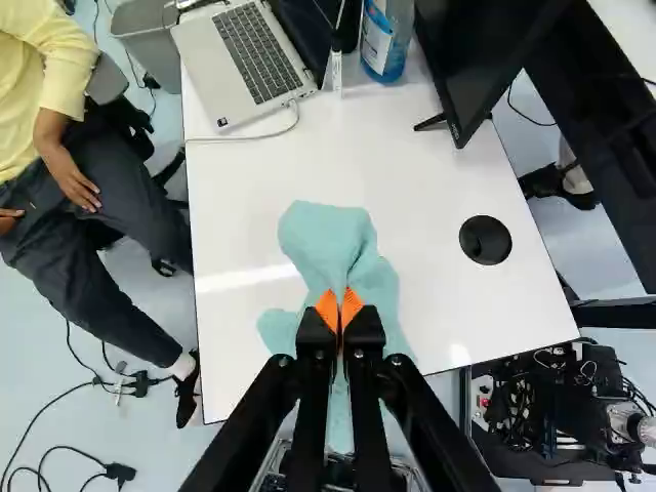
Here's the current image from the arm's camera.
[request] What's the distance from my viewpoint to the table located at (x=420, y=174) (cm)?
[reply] About 45 centimeters
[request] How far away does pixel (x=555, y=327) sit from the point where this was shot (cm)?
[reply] About 39 centimeters
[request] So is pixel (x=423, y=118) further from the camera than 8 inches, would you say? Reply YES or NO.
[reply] YES
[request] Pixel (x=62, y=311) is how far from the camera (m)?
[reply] About 0.67 meters
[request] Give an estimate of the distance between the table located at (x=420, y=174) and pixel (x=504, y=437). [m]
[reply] About 1.04 meters
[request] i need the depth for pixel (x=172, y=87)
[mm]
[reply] About 1381 millimeters
